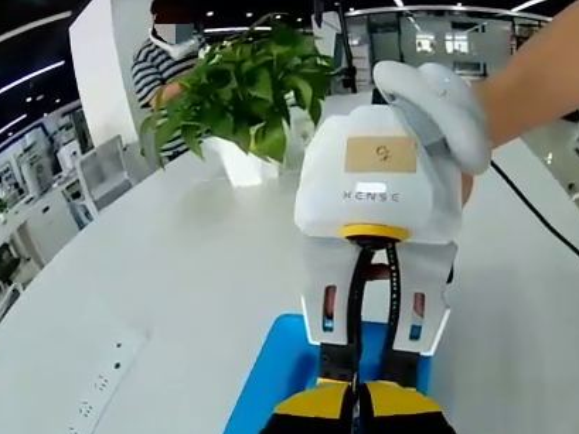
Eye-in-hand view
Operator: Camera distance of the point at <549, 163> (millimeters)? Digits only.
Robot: 1931
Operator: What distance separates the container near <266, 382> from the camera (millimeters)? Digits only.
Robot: 199
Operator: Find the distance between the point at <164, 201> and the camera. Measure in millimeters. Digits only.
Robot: 717
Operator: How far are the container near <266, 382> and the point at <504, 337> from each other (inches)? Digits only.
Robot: 8.2
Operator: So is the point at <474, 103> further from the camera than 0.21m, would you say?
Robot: No
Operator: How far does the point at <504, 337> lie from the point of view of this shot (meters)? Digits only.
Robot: 0.198
